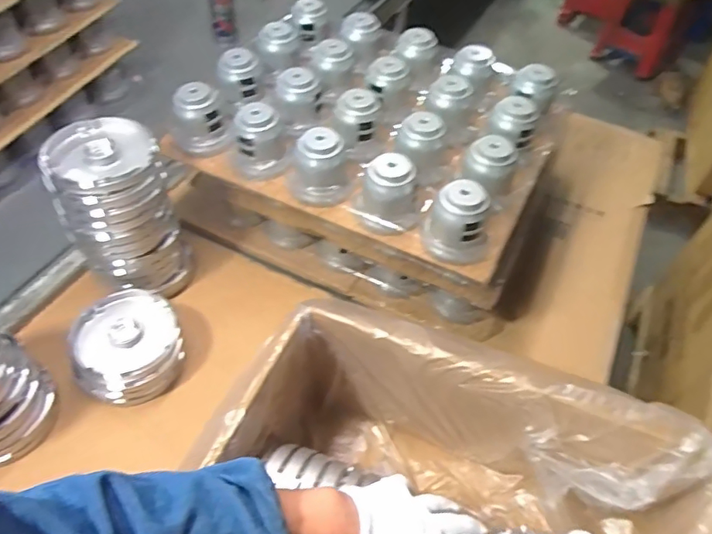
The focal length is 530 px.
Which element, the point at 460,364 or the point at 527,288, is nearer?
the point at 460,364

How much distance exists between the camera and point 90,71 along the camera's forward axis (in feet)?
3.491

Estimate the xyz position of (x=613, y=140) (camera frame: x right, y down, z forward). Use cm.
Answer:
(55.4, -27.3, 114.7)

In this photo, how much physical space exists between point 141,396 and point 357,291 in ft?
1.178

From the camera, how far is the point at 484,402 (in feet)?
1.884

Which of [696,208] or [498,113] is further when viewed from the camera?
[696,208]

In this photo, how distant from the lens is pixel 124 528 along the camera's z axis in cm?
38.0

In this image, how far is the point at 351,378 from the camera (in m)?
0.650

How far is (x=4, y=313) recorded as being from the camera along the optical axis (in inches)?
31.36

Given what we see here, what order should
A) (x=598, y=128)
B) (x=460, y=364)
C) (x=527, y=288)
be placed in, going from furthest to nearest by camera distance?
1. (x=598, y=128)
2. (x=527, y=288)
3. (x=460, y=364)

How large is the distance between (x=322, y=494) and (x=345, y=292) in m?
0.451

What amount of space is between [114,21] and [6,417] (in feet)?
2.680

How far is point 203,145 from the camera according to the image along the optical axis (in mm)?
797

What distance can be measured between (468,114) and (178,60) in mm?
745

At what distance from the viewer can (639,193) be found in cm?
102.7

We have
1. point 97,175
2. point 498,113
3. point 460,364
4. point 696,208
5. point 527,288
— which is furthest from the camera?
point 696,208

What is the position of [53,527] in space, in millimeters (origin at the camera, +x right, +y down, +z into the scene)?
(-194, 168, 342)

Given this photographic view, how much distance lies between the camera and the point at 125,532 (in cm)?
37.9

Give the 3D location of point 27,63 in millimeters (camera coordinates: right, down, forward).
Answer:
(-577, -358, 934)

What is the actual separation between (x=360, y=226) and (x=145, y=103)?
74.1 cm

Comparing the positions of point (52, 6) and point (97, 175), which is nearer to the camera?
point (97, 175)

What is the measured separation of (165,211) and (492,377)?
1.676 feet

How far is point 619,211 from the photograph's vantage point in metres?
1.013
